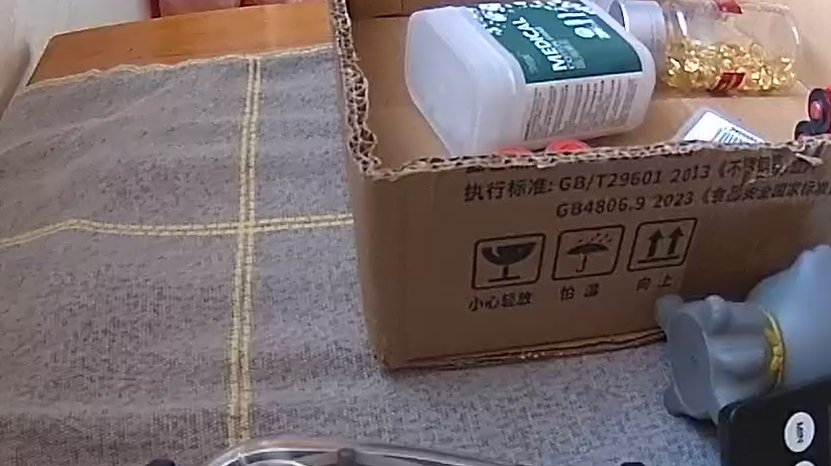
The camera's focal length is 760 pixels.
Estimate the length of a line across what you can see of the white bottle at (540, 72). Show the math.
Actual span: about 9.9 cm
Opposite edges: (407, 86), (654, 61)
Span in the image = sqrt((654 - 407)^2 + (86 - 61)^2) = 248 px
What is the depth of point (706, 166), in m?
0.19
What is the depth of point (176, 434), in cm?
21.6
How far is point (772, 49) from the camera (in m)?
0.32
